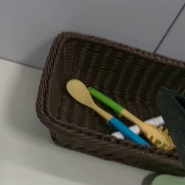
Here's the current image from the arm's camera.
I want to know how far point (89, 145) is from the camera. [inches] 13.8 inches
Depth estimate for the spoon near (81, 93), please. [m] 0.440 meters
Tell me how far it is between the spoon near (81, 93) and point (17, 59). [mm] 150 millimeters
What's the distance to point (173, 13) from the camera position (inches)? 15.5 inches
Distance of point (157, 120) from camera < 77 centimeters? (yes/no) yes
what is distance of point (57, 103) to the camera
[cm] 41.6 centimeters
